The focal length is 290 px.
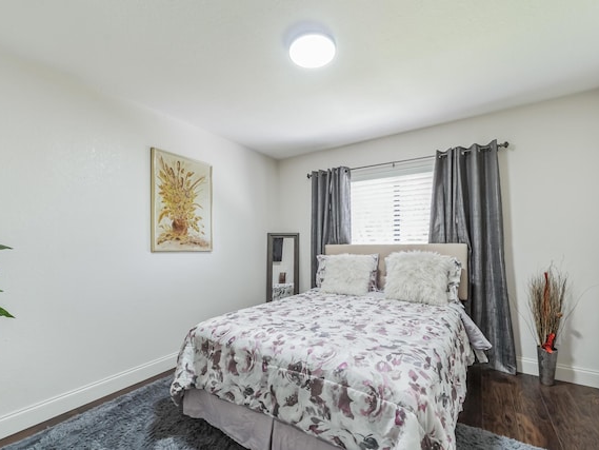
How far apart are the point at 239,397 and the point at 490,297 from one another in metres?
2.28

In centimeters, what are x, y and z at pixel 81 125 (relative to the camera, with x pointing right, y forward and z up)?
(-166, 227, 76)

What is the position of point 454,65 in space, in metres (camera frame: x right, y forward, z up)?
(1.07, 2.00, 1.10)

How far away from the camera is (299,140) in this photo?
138 inches

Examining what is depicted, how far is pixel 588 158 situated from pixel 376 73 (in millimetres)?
1915

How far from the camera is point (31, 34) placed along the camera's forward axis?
5.70 feet

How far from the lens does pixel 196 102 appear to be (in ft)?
8.43

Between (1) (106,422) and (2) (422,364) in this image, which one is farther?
(1) (106,422)

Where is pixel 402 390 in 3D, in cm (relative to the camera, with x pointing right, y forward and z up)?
(40, 113, -65)

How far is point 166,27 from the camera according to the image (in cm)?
168

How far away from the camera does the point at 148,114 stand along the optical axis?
2696 mm

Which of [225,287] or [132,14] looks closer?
[132,14]

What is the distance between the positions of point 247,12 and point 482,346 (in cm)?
276

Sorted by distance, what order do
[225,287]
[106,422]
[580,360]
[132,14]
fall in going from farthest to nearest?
[225,287] > [580,360] > [106,422] > [132,14]

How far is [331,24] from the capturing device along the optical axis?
1.63 meters

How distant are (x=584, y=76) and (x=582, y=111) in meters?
0.38

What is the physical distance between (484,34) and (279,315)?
217cm

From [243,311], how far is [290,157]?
259cm

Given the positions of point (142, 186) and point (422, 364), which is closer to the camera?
point (422, 364)

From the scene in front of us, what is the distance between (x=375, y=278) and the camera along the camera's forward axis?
2968mm

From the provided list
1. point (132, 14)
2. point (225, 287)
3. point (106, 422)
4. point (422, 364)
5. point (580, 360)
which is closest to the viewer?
point (422, 364)

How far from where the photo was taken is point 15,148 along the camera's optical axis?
1935mm

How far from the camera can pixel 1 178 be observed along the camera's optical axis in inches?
73.8
